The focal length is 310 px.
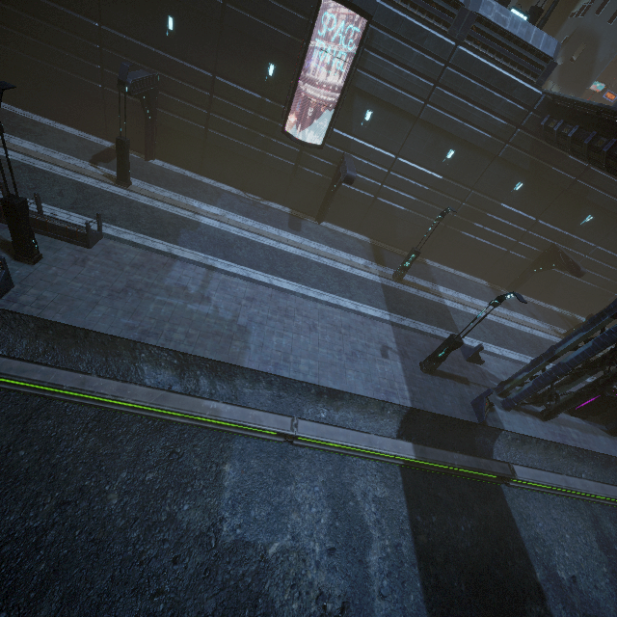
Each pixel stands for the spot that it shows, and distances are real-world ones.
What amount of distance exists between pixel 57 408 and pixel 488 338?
72.0 feet

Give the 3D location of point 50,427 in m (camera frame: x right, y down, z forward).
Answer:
(-7.60, 3.51, 9.09)

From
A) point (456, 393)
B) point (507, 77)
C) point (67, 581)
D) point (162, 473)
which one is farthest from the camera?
point (507, 77)

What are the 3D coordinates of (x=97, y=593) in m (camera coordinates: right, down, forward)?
(-4.91, 6.64, 7.19)

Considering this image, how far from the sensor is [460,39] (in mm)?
16516

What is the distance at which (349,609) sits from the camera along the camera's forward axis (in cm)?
863

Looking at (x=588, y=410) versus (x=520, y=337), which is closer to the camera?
(x=588, y=410)

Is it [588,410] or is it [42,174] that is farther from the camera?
[588,410]

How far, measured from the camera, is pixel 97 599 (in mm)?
7125

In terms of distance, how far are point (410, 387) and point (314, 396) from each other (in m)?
4.73

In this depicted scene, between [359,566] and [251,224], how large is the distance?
1718 centimetres

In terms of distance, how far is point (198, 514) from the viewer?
8906 millimetres

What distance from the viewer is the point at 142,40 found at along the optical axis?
666 inches

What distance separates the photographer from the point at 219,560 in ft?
27.5

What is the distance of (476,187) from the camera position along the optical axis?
70.8 feet

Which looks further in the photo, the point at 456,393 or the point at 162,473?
the point at 456,393

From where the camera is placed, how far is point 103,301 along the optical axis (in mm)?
11477

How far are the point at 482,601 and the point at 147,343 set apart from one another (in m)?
14.0

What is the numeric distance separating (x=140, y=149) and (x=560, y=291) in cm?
3550

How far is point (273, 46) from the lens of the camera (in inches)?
655

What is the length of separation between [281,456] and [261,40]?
20388 mm

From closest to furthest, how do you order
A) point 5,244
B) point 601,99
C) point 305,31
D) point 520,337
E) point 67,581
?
1. point 67,581
2. point 5,244
3. point 305,31
4. point 520,337
5. point 601,99

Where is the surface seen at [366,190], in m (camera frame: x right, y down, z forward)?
(4.10, -8.30, 21.67)
